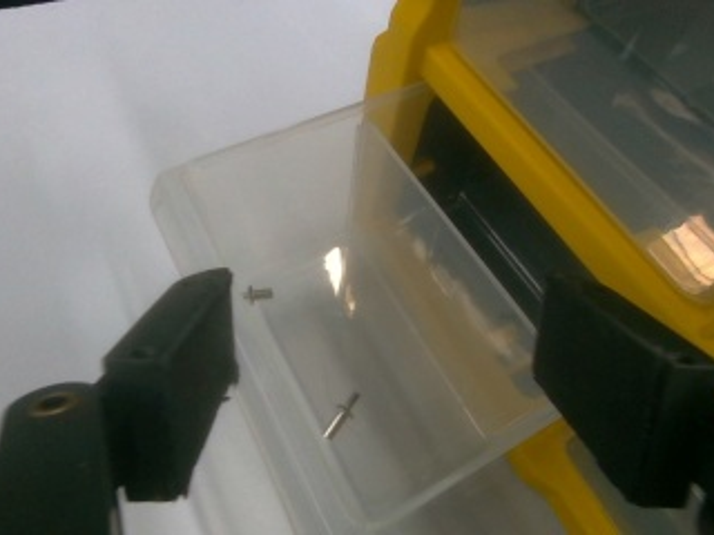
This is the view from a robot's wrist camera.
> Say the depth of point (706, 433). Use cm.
7.1 cm.
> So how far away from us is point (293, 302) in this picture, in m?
0.243 m.
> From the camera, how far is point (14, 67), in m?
0.306 m.
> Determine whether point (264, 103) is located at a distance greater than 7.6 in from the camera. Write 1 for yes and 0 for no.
1
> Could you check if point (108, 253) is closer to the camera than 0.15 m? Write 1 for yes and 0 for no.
0
